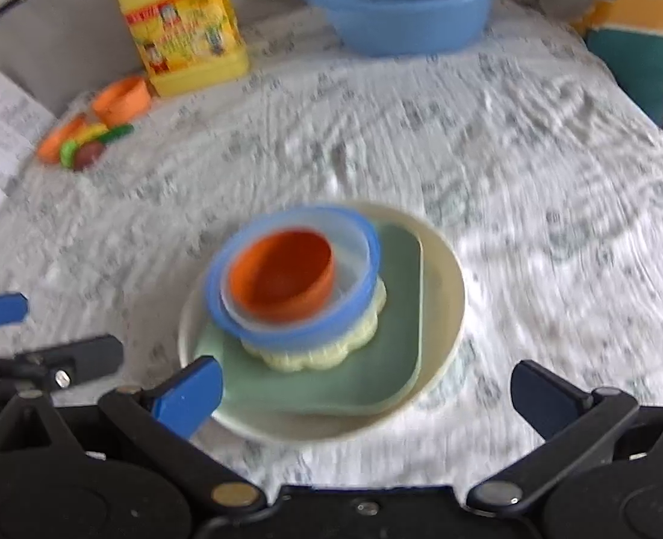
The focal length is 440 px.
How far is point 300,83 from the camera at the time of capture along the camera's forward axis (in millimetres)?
516

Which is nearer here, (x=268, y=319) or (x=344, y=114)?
(x=268, y=319)

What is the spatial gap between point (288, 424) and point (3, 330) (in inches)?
13.58

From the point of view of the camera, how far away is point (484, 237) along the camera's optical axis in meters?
0.302

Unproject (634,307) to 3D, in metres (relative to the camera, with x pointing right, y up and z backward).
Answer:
(0.191, -0.026, -0.237)

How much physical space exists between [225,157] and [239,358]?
9.95 inches

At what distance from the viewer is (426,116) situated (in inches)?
16.31

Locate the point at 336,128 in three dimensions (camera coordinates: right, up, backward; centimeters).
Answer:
(0.4, 14.2, -43.8)

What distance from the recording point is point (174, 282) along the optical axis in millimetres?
350

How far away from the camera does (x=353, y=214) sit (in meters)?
0.273

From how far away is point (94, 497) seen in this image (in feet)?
0.171

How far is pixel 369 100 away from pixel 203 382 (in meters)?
0.411

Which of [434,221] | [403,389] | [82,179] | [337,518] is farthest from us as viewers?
[82,179]

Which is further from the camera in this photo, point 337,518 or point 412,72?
point 412,72

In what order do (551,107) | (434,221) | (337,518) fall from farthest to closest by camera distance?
(551,107)
(434,221)
(337,518)

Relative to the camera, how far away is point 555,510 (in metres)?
0.049

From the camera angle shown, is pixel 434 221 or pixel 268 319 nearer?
pixel 268 319

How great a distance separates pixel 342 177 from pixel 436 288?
6.26 inches

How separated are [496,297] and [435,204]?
96mm

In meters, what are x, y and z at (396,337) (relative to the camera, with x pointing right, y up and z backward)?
(0.037, -0.039, -0.253)

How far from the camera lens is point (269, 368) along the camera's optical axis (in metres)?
0.269

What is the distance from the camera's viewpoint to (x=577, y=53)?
452 millimetres

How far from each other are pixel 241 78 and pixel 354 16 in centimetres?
19.3
